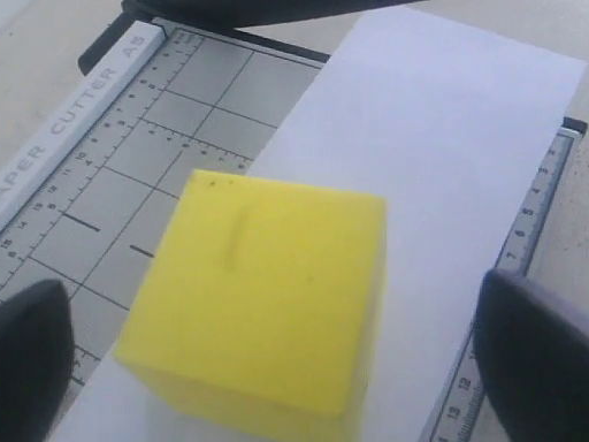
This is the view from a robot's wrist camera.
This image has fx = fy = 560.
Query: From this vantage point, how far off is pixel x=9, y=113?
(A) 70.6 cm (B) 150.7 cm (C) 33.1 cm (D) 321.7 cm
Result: (C)
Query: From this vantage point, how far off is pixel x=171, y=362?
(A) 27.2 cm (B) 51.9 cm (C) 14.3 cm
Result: (C)
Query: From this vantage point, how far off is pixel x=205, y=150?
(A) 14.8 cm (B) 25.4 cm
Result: (B)
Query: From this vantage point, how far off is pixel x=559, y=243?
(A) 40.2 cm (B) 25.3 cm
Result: (B)
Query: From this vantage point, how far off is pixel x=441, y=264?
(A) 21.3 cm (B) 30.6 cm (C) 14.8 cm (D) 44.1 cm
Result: (A)
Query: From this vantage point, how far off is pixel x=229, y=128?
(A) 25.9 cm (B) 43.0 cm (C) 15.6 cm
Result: (A)
